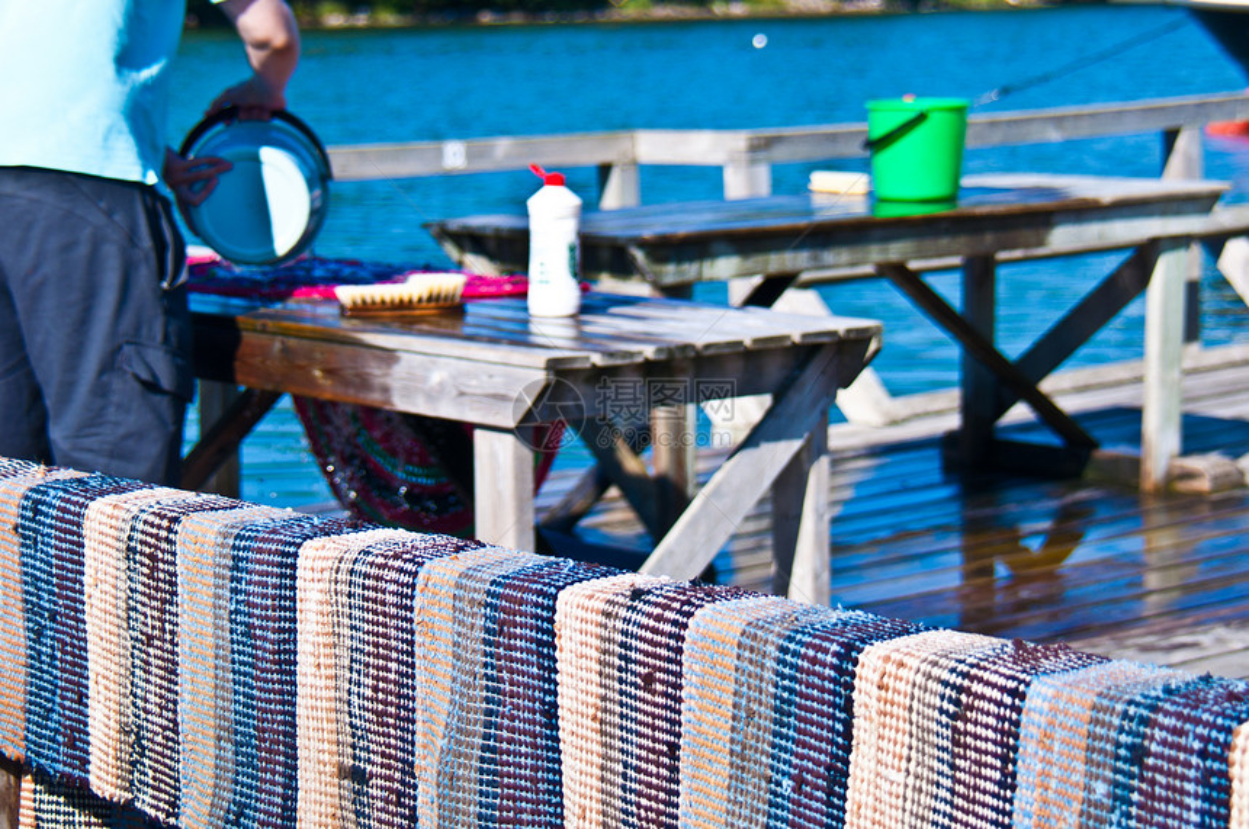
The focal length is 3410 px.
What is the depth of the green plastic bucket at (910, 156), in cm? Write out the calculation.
Opposite edges: (917, 96), (917, 202)
Real size across the view ~ 31.0 cm
Size in pixels = 202 - 96 = 106 px
Distance from the camera = focal length * real size / size in pixels = 3410 * 31.0 / 106 = 997.3 cm
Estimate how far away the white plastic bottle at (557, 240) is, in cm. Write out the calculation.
Opposite edges: (553, 171), (553, 317)
Real size across the view ~ 30.8 cm
Size in pixels = 317 - 171 = 146 px
Distance from the camera = focal length * real size / size in pixels = 3410 * 30.8 / 146 = 719.4 cm
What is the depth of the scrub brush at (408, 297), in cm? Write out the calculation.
Opposite edges: (335, 295), (462, 293)
Real size across the view ~ 28.1 cm
Size in pixels = sqrt((462 - 335)**2 + (295 - 293)**2) = 127 px
Distance from the camera = focal length * real size / size in pixels = 3410 * 28.1 / 127 = 754.5 cm
